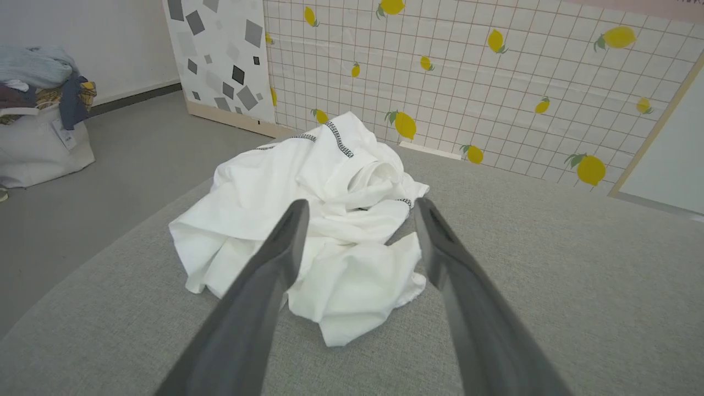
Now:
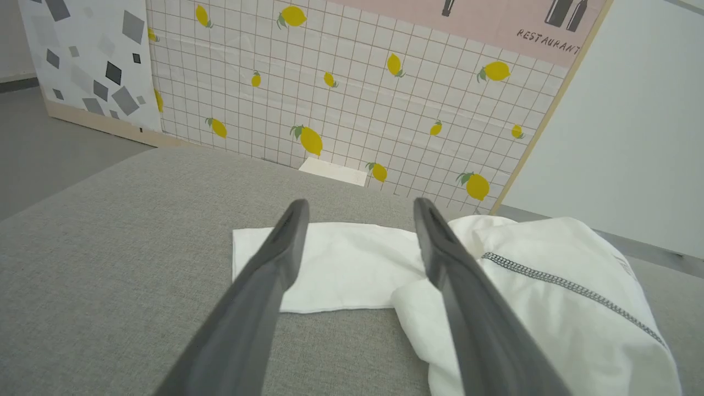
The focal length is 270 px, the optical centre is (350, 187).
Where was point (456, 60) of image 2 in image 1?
[569, 29]
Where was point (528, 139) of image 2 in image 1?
[658, 114]
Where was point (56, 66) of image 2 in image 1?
[194, 72]
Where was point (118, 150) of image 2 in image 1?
[241, 139]
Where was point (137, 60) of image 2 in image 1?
[257, 62]
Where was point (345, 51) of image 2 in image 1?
[443, 33]
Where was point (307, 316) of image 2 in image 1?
hidden
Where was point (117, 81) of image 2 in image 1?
[241, 82]
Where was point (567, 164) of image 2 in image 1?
out of view
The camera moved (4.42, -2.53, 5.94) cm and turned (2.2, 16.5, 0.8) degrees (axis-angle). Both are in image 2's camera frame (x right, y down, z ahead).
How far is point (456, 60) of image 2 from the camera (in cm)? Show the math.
Same point in image 1: (569, 29)
Lens distortion: too large to triangulate
Depth ~ 74.7 cm
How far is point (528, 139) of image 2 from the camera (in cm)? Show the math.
Same point in image 1: (658, 114)
Lens distortion: too large to triangulate
Depth ~ 81.3 cm
